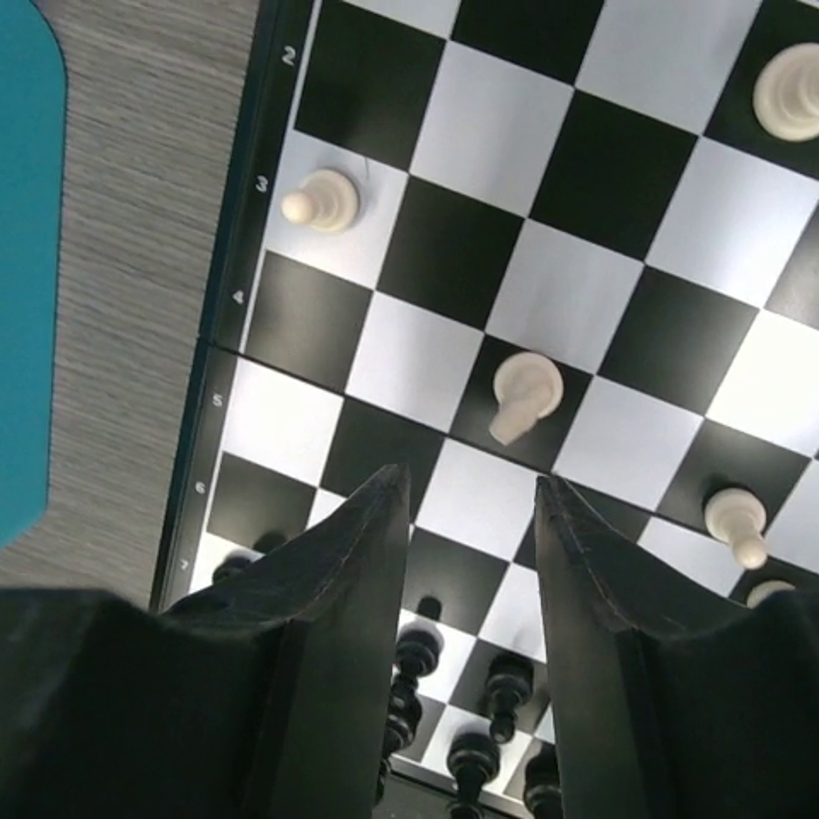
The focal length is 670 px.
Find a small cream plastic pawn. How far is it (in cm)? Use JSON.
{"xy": [736, 516], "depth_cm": 17.9}
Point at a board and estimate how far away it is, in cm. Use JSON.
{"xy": [784, 319], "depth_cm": 16.6}
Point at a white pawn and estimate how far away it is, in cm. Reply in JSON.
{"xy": [326, 200], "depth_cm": 16.1}
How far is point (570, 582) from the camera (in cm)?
8.9
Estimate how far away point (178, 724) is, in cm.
4.5
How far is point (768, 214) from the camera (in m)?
0.158
